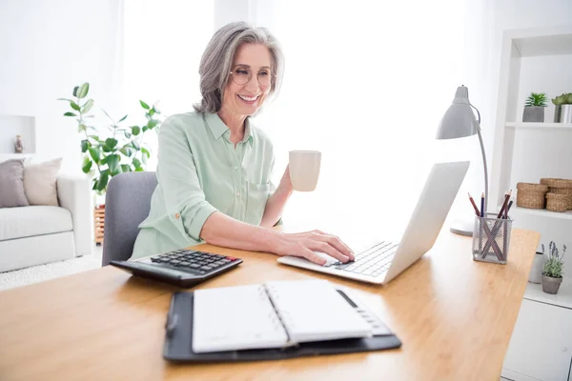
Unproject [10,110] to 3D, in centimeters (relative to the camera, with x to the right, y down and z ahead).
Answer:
(-253, -74, 375)

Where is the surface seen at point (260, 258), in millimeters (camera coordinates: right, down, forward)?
(-55, 148, 888)

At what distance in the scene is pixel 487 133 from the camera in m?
2.26

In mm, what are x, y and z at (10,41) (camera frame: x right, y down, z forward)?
(-2490, -1346, 3693)

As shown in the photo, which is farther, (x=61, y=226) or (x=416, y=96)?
(x=61, y=226)

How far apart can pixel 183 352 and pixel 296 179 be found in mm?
653

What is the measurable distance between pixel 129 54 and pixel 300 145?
2595 millimetres

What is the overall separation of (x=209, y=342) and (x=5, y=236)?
10.1 ft

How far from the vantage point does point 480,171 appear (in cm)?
228

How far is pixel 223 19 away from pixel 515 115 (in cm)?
225

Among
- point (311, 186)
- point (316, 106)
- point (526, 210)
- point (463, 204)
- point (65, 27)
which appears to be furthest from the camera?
point (65, 27)

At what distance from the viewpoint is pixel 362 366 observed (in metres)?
0.46

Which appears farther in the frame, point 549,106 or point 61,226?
point 61,226

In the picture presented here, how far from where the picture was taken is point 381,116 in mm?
2617

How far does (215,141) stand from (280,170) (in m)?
1.75

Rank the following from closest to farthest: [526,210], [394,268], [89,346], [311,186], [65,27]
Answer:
[89,346]
[394,268]
[311,186]
[526,210]
[65,27]

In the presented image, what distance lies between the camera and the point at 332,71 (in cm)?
281

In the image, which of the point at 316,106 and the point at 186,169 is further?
the point at 316,106

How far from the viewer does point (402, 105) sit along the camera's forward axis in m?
2.54

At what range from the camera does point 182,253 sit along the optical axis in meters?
0.82

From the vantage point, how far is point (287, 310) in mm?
533

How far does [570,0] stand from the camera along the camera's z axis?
2045 mm

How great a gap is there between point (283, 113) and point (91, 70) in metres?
2.46
